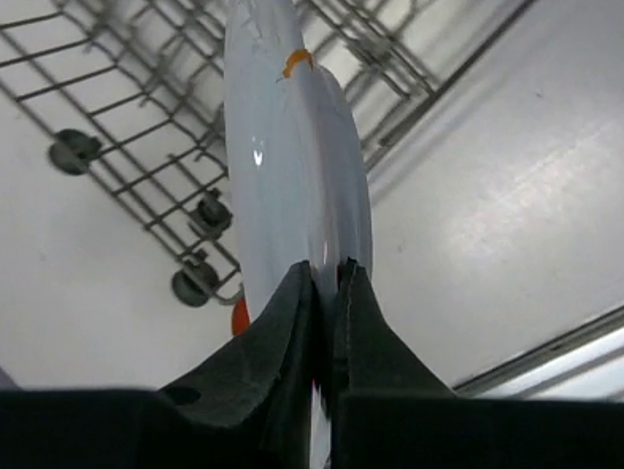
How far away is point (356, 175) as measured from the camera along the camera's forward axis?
6.10 inches

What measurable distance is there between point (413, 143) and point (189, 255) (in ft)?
0.532

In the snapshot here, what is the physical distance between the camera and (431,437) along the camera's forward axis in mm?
33

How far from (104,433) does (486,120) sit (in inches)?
14.35

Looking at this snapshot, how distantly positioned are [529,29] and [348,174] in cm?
23.6

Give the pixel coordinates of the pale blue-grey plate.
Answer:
(285, 131)

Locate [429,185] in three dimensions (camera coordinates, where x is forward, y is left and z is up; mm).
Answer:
(408, -78, 33)

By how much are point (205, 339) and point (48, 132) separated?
0.815ft

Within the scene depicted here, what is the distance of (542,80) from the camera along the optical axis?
1.129 ft

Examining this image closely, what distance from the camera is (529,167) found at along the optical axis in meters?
0.371

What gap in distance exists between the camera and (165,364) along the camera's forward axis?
2.065 ft

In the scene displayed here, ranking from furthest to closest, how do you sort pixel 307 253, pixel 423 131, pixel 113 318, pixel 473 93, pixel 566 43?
pixel 113 318 → pixel 423 131 → pixel 473 93 → pixel 566 43 → pixel 307 253

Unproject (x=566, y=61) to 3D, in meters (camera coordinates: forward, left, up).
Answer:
(0.334, -0.141, 0.096)

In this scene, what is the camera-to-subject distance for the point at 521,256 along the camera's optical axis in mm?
401

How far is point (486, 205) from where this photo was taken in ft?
1.299

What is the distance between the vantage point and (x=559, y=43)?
33.1 cm

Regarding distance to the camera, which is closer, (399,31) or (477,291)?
(399,31)

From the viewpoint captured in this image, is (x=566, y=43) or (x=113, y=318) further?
(x=113, y=318)
